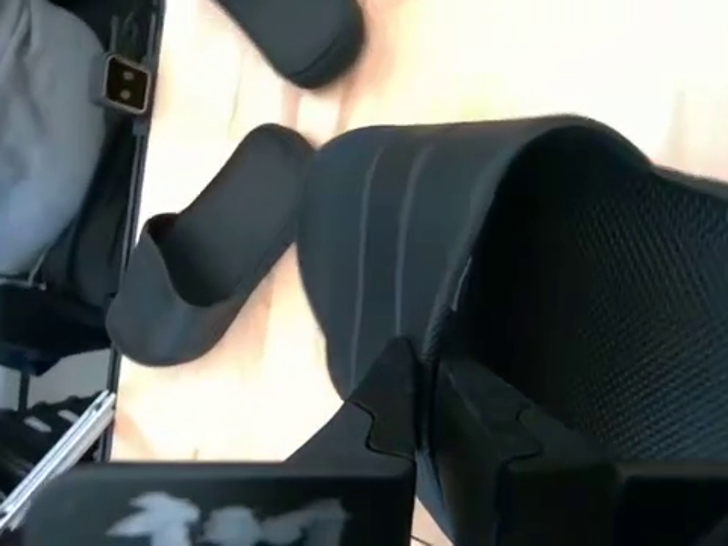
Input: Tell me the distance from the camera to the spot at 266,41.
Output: 0.408 m
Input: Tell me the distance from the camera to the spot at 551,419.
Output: 0.067 m
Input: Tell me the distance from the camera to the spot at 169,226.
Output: 0.443 m
